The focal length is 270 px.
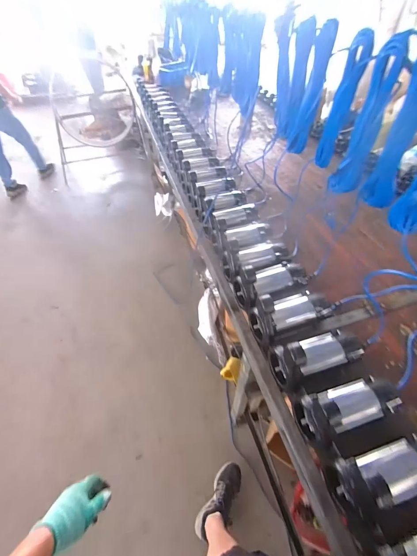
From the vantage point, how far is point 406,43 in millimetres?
542

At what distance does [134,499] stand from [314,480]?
3.031 feet

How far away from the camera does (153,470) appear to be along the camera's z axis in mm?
1199

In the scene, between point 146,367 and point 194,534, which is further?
point 146,367

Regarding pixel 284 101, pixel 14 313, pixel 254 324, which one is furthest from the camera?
pixel 14 313

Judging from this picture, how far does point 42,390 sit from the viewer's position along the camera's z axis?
146.7 centimetres

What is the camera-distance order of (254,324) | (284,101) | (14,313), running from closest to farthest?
(254,324) < (284,101) < (14,313)

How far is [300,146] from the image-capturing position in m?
0.921

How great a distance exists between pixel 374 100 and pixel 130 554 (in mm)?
1676

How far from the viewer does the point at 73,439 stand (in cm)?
135.6

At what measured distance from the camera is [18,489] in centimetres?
120.2

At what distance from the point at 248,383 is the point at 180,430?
24.66 inches

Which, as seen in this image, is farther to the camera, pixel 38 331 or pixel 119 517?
pixel 38 331

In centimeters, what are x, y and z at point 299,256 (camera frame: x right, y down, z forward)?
(35.2, -8.5, 103.0)

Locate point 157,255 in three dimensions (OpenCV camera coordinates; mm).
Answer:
(-384, -169, 2019)

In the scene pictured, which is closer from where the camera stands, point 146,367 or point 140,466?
point 140,466

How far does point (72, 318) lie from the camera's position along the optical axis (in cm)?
175.9

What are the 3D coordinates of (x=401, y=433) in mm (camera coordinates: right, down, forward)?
(471, 379, 649)

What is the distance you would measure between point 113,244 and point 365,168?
212.9cm

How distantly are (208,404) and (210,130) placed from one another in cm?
171.9

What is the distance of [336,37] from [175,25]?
5.513 ft

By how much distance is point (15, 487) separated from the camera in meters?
1.202

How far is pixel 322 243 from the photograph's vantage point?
3.317 feet
